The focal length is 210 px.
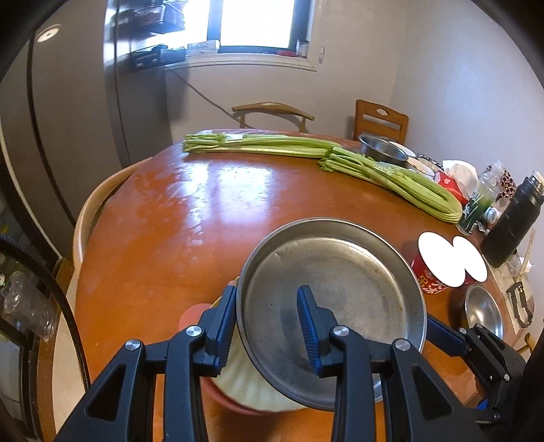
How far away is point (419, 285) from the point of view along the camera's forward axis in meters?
0.130

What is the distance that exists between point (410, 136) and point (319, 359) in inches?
59.68

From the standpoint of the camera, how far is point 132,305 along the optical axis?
210 millimetres

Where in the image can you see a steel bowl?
(382, 151)

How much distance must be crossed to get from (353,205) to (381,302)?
28.7cm

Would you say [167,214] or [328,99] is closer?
[167,214]

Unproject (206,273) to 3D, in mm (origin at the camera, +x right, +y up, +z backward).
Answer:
(-82, -48, -258)

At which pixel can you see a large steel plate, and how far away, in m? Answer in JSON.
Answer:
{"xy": [340, 289], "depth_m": 0.150}

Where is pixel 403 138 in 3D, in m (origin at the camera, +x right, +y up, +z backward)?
(0.902, 0.667, -1.081)

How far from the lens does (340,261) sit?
0.163 m

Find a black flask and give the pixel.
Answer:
[513,224]

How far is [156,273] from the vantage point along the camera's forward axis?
24.7 cm

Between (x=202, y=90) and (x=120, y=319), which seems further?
(x=202, y=90)

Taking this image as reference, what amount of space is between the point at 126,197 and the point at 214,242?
23.9cm

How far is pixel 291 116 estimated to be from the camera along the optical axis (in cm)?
117.4

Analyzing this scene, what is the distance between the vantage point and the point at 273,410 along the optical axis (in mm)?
133

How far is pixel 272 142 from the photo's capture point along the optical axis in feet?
1.598

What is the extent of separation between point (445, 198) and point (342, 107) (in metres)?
1.113

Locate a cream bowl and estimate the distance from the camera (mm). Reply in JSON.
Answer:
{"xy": [251, 384], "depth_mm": 150}

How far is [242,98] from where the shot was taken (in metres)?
1.082

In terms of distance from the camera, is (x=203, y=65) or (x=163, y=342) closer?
(x=163, y=342)
